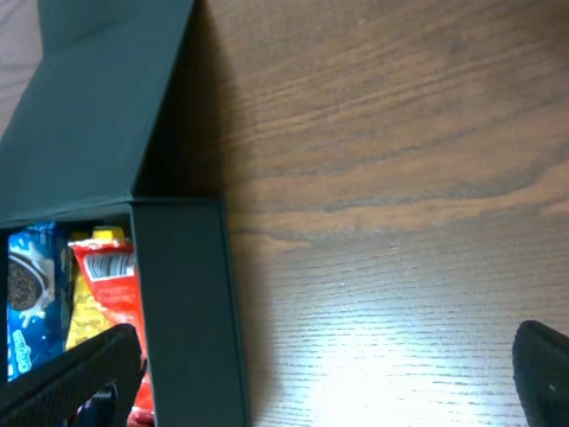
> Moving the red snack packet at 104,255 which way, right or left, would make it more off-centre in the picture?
left
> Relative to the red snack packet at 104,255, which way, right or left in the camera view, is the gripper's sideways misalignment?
right
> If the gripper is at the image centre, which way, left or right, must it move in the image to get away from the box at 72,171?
right
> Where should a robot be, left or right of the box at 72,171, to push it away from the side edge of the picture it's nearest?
left
